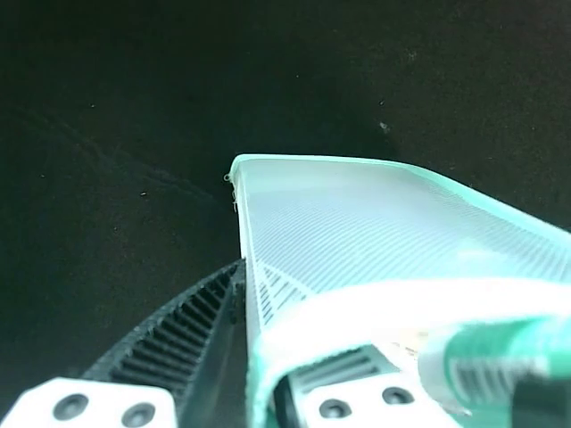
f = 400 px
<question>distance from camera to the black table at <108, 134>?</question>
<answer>26 cm.</answer>
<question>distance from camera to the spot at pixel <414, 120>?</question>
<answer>28 cm.</answer>
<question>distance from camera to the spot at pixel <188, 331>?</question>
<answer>10 cm.</answer>
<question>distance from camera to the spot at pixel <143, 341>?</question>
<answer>9 cm.</answer>
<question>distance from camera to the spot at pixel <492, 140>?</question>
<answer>29 cm.</answer>
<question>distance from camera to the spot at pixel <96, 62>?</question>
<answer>26 cm.</answer>
